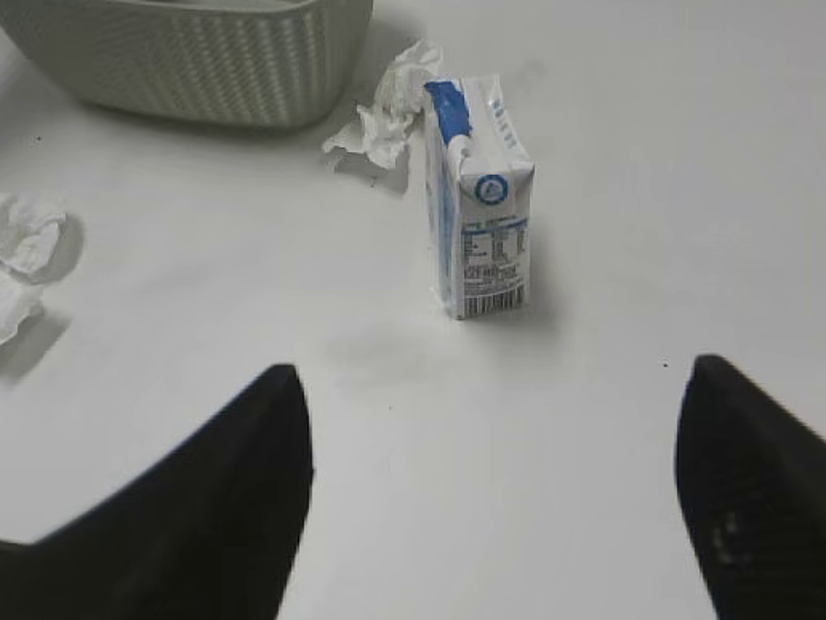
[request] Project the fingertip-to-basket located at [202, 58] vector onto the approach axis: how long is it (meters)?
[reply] about 0.338 m
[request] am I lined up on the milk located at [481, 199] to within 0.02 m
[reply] no
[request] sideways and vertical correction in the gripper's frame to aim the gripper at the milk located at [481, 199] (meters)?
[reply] left by 0.004 m, down by 0.036 m
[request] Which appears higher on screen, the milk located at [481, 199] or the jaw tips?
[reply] the milk located at [481, 199]
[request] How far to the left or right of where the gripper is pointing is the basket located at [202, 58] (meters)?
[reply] left by 0.154 m
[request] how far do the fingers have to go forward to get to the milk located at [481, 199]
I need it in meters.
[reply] about 0.203 m
